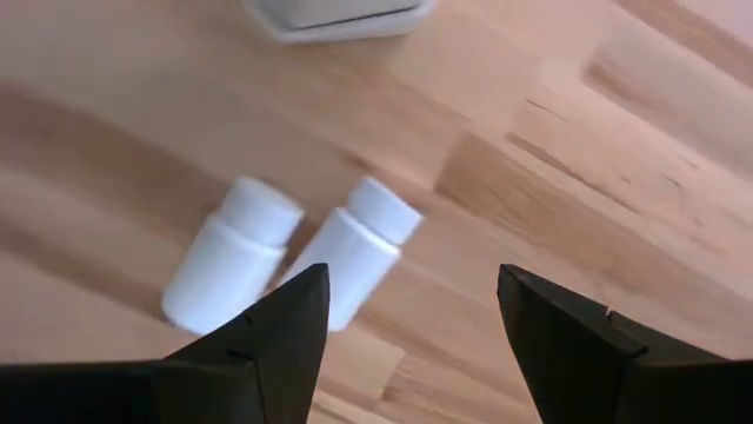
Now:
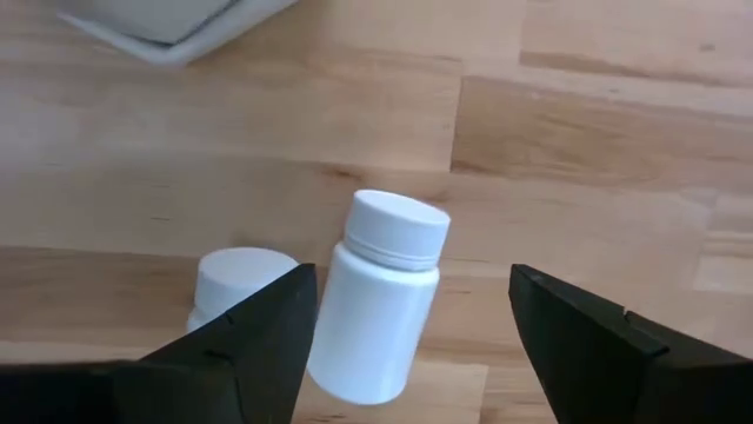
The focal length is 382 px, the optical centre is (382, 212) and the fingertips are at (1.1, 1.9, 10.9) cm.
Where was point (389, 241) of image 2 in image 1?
[380, 214]
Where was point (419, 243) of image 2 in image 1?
[397, 223]
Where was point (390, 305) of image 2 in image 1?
[362, 257]
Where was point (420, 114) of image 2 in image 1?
[426, 143]
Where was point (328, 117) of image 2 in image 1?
[364, 119]
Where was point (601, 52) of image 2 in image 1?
[560, 154]
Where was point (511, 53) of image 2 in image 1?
[501, 130]
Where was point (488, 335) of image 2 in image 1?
[414, 326]
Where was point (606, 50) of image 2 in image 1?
[563, 153]
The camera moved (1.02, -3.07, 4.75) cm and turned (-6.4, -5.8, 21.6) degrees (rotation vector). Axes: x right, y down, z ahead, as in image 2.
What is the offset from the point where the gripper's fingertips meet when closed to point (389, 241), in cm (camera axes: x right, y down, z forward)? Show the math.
Same point in image 1: (380, 214)
Lens distortion: small
Without the rotation = (380, 214) rotated by (6.4, 5.8, -21.6) degrees = (411, 165)
Shift in y = 165 - 241 = -76 px
Pixels from centre = 165 - 212 = -47 px
Depth = (focal length * move down - pixels from centre * move ahead) / shift = (382 * (-3.07) - (-47) * 4.75) / (-76) = (-1172.74 - (-223.25)) / (-76) = -949.49 / (-76) = 12.5 cm
Right of the camera = (x - centre x) * depth / focal length = (389 - 382) * 12.5 / 382 = 0.2 cm
Down from the camera = (y - centre y) * depth / focal length = (241 - 212) * 12.5 / 382 = 0.9 cm
From the fingertips = (right, down, depth) - fingertips = (0.2, 0.9, 12.5) - (1.1, 1.9, 10.9) = (-0.9, -1.0, 1.6) cm
If I closed now, would that point be between the fingertips? no
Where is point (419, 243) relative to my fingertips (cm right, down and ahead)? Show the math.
Same point in image 1: (397, 223)
Lens distortion: small
Without the rotation = (397, 223) rotated by (6.4, 5.8, -21.6) degrees = (430, 167)
Shift in y = 167 - 243 = -76 px
Pixels from centre = 167 - 212 = -45 px
Depth = (focal length * move down - pixels from centre * move ahead) / shift = (382 * (-3.07) - (-45) * 4.75) / (-76) = (-1172.74 - (-213.75)) / (-76) = -958.99 / (-76) = 12.6 cm
Right of the camera = (x - centre x) * depth / focal length = (419 - 382) * 12.6 / 382 = 1.2 cm
Down from the camera = (y - centre y) * depth / focal length = (243 - 212) * 12.6 / 382 = 1.0 cm
From the fingertips = (right, down, depth) - fingertips = (1.2, 1.0, 12.6) - (1.1, 1.9, 10.9) = (0.1, -0.9, 1.7) cm
If I closed now, would that point be between the fingertips? no
